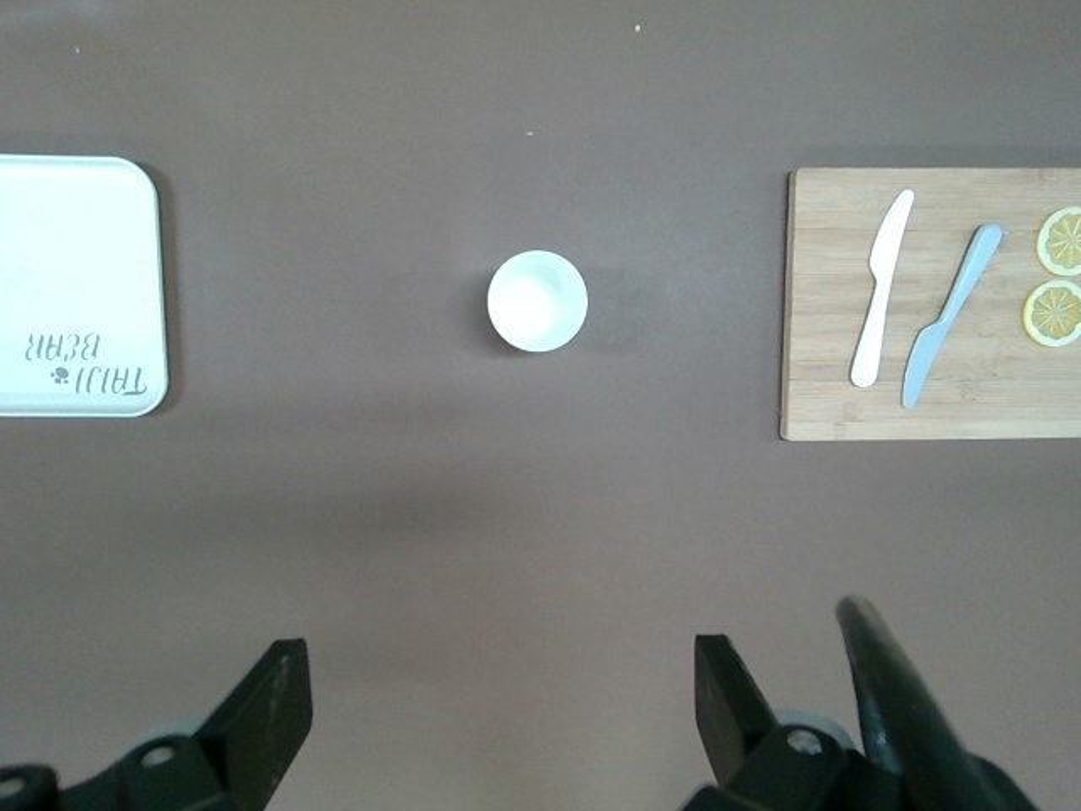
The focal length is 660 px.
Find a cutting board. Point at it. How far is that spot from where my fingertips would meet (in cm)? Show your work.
Where the fingertips would meet: at (501, 646), depth ≈ 16.4 cm
Cutting board: at (997, 384), depth ≈ 58.6 cm
Forward = object depth − fingertip depth = 58.6 − 16.4 = 42.2 cm
Right of the fingertips ≈ 42.1 cm
Down from the fingertips ≈ -8.1 cm
Distance = √(forward² + right² + down²) = √(42.2² + 42.1² + (-8.1)²) = 60.2 cm
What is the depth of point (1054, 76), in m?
0.565
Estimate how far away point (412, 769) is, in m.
0.627
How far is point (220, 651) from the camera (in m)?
0.609
